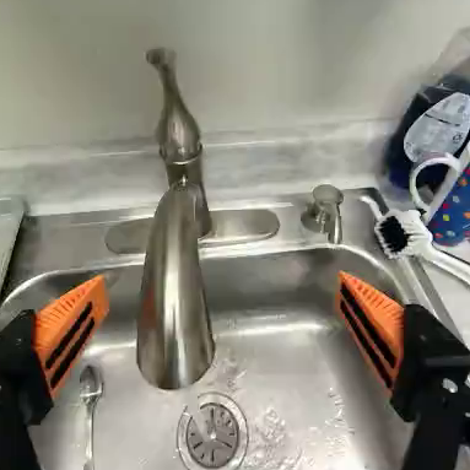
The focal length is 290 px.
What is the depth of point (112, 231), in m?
0.44
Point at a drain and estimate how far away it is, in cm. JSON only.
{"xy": [214, 455], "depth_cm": 45.3}
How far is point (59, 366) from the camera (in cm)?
13.0
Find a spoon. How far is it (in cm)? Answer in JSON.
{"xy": [91, 385], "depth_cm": 48.5}
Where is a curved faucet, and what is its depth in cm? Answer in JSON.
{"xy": [176, 347], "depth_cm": 17.3}
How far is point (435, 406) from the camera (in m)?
0.10
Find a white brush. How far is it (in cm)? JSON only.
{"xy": [401, 232], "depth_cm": 38.7}
